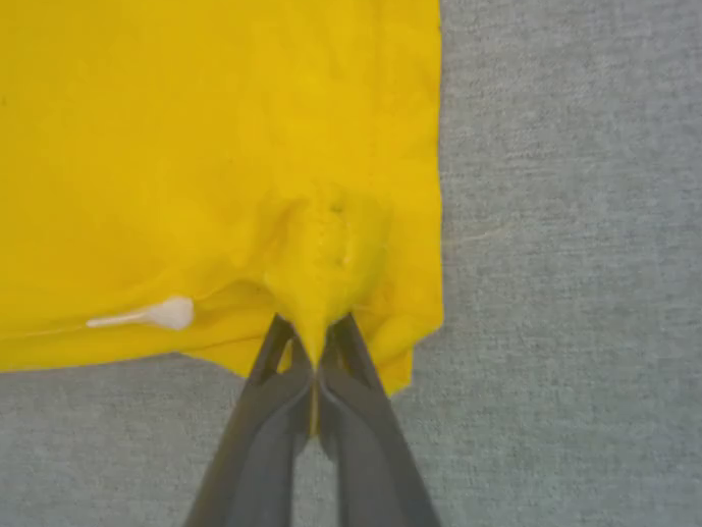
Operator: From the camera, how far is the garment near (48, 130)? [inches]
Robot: ~6.0 inches
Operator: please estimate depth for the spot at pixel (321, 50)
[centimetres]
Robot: ~13.6 centimetres
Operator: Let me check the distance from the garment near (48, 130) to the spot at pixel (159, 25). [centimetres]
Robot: ~5.0 centimetres
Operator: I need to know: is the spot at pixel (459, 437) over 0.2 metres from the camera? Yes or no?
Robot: no
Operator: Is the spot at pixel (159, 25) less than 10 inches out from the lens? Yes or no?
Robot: yes
